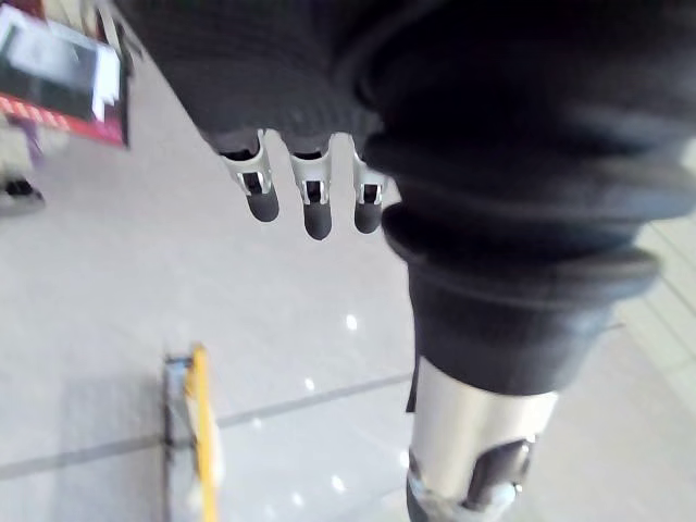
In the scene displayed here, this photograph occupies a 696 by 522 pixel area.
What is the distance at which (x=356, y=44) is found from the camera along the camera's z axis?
0.220ft

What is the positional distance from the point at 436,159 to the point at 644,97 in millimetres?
43

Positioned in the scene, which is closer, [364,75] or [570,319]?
[364,75]

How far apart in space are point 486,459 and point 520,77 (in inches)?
5.49

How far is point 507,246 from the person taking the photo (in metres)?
0.09

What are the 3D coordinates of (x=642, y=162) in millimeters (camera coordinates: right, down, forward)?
(68, -26, 78)

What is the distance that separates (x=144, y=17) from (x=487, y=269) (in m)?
0.11

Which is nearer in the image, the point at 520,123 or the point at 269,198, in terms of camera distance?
the point at 520,123

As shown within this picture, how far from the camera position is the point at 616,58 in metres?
0.06

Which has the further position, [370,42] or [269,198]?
[269,198]

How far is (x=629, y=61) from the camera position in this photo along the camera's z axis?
6.3 centimetres

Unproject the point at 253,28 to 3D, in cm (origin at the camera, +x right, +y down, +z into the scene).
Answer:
(-2.1, -5.0, 6.7)

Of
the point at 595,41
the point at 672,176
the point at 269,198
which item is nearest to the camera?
the point at 595,41

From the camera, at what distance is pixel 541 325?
0.334 feet

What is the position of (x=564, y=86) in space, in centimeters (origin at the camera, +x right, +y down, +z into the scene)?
(4.3, -3.8, 6.8)

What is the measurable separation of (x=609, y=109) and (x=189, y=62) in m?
0.10

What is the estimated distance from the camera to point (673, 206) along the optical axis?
88mm

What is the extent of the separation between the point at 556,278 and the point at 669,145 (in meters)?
0.04

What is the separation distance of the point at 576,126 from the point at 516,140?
1.2 centimetres

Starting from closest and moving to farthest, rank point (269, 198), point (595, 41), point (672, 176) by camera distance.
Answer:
point (595, 41), point (672, 176), point (269, 198)

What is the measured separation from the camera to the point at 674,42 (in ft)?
0.20

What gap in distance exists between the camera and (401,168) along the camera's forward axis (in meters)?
0.09

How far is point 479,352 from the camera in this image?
0.11 metres
